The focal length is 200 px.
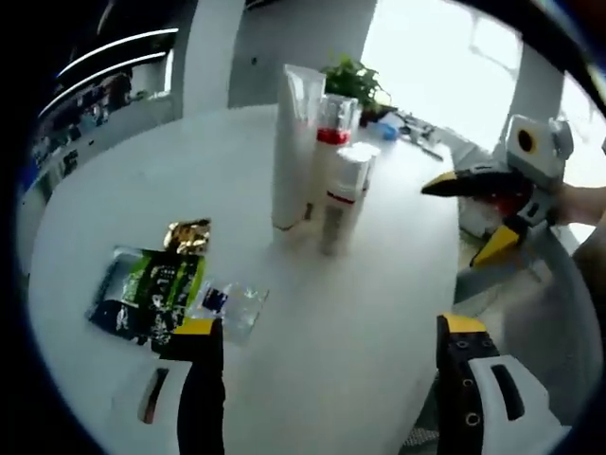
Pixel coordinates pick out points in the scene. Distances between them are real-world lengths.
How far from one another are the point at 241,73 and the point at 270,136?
110.29 inches

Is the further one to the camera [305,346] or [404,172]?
[404,172]

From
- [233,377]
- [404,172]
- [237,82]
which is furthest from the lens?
[237,82]

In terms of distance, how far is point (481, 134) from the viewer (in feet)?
4.65

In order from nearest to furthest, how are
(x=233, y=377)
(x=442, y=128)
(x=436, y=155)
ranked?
(x=233, y=377)
(x=436, y=155)
(x=442, y=128)

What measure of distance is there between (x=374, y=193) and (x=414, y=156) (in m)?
0.46

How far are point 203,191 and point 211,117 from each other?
0.69 m

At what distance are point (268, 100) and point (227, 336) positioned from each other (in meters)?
3.03

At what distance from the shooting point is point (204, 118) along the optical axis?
684mm

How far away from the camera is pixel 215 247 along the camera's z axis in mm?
210

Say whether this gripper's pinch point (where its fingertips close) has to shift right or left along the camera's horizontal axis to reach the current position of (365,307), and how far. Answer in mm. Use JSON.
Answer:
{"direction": "right", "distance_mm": 47}

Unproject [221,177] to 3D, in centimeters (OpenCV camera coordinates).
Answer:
(-18.4, -10.1, 32.3)

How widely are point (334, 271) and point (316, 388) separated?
0.13 meters

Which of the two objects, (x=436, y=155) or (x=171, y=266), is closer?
(x=171, y=266)

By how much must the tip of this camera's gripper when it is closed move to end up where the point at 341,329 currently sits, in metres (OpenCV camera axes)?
(0.020, 0.038, 0.047)

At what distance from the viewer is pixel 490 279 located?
202 millimetres

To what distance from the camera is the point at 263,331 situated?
156 mm

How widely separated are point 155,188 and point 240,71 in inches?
121.50

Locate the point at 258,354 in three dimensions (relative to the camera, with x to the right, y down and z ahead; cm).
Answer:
(-5.3, 10.1, 13.9)

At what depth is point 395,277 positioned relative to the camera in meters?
0.23

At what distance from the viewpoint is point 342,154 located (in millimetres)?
164

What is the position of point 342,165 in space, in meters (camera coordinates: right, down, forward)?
(0.017, -0.058, 0.164)

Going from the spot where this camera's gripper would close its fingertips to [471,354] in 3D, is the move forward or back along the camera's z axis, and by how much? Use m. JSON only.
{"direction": "back", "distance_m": 0.071}

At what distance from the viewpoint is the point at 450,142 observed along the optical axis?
1.62 metres

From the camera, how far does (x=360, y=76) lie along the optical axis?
0.70 m

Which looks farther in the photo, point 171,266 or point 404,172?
point 404,172

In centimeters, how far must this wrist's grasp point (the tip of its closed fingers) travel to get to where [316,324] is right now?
5.7
